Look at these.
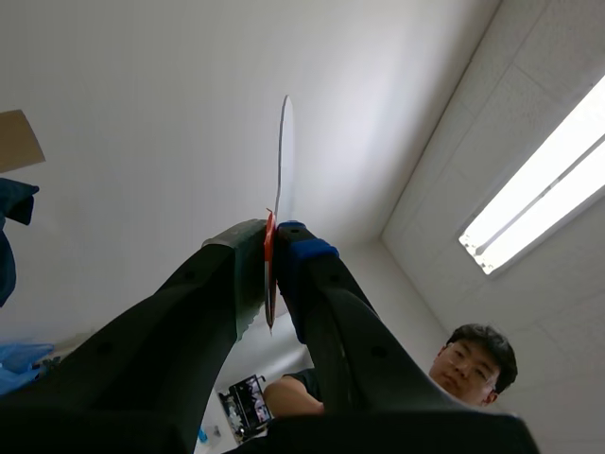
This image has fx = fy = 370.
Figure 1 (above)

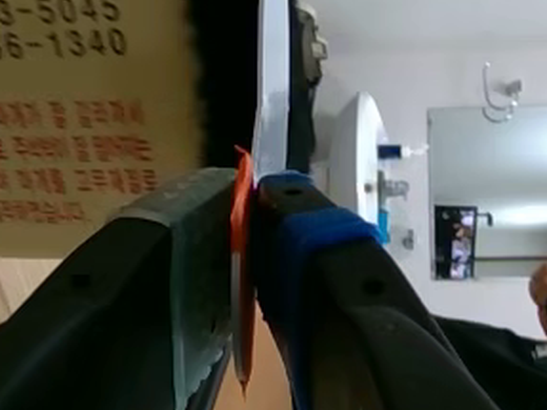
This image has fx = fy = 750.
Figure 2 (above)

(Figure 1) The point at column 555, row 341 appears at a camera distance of 1.7 m.
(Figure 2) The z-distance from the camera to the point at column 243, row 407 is 0.6 m.
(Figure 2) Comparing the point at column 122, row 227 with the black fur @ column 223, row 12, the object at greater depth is the black fur @ column 223, row 12.
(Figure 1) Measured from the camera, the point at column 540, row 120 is 1.4 m away.
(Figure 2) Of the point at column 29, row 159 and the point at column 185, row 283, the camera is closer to the point at column 185, row 283.
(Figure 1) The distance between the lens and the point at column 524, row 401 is 2.0 m.
